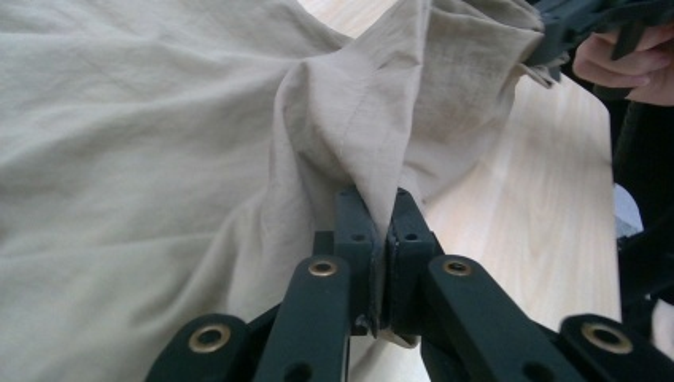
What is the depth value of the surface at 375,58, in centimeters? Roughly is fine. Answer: 16 centimeters
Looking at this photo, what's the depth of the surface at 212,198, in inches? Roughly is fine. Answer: 7 inches
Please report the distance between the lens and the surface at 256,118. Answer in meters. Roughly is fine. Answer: 0.21 meters
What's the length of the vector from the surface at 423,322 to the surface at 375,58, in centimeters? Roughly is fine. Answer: 12 centimeters
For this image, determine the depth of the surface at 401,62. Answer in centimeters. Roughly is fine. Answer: 14 centimeters
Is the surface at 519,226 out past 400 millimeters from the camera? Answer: no
